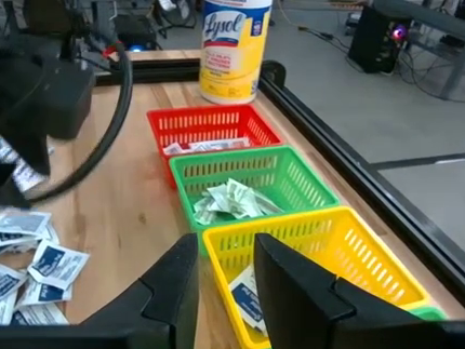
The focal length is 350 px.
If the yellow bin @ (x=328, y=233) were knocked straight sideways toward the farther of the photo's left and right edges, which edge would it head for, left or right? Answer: left
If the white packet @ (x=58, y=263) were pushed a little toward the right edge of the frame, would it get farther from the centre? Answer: no
